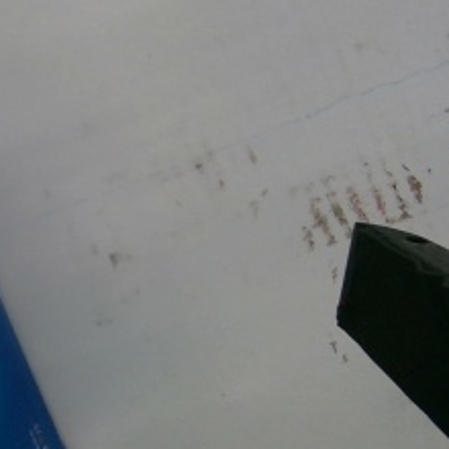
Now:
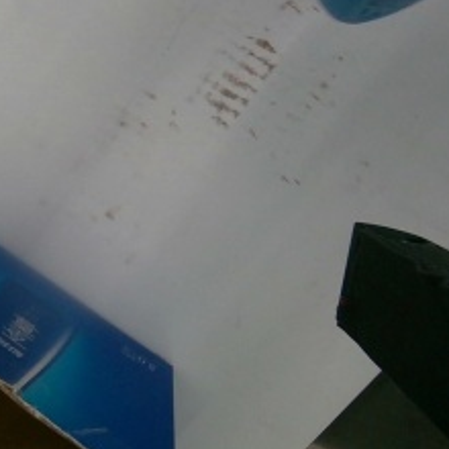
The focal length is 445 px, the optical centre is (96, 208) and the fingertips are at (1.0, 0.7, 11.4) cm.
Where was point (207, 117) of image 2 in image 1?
[297, 223]
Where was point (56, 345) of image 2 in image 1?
out of view
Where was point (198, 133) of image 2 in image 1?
[276, 235]
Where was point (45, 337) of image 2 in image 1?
out of view
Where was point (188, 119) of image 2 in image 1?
[276, 212]
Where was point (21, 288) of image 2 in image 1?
out of view
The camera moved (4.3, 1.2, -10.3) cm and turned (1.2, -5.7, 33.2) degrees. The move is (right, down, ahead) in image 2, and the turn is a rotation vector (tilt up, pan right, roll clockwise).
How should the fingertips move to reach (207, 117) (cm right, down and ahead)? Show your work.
Same point in image 1: (297, 223)
Lens distortion: small
Without the rotation = (297, 223) rotated by (-1.2, 5.7, -33.2) degrees = (327, 102)
Parallax in x = 327 - 207 = 120 px
Pixels from centre = 327 - 96 = 231 px
Depth = (focal length × move right - pixels from centre × move ahead) / parallax = (445 × 4.3 - 231 × (-10.3)) / 120 = (1913.5 - (-2379.3)) / 120 = 4292.8 / 120 = 35.8 cm
Right of the camera = (x - centre x) × depth / focal length = (207 - 96) × 35.8 / 445 = 8.9 cm
Down from the camera = (y - centre y) × depth / focal length = (117 - 208) × 35.8 / 445 = -7.3 cm
Offset = (right, down, depth) - fingertips = (8.9, -7.3, 35.8) - (1.0, 0.7, 11.4) = (7.9, -8.0, 24.4) cm
Would the fingertips close on that exact spot? no
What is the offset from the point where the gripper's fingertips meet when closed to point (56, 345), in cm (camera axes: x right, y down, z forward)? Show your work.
Same point in image 1: out of view, so can't triangulate
Depth ≈ 29.6 cm
Right of the camera = (x - centre x) × depth / focal length = (56 - 96) × 29.6 / 445 = -2.7 cm
Down from the camera = (y - centre y) × depth / focal length = (345 - 208) × 29.6 / 445 = 9.1 cm
Offset = (right, down, depth) - fingertips = (-2.7, 9.1, 29.6) - (1.0, 0.7, 11.4) = (-3.7, 8.4, 18.2) cm
Would the fingertips close on that exact spot? no
